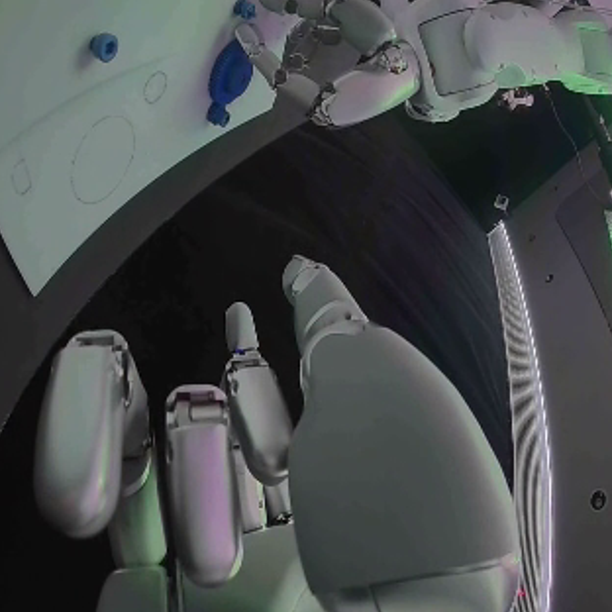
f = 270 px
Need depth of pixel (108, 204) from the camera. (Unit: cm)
20.4
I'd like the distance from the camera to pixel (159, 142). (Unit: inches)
8.8
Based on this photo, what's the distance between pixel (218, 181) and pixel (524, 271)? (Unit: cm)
265.0
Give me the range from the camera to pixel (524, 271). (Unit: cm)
195.9
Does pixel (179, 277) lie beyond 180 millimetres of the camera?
Yes.
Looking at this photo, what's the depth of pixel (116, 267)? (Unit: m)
0.275
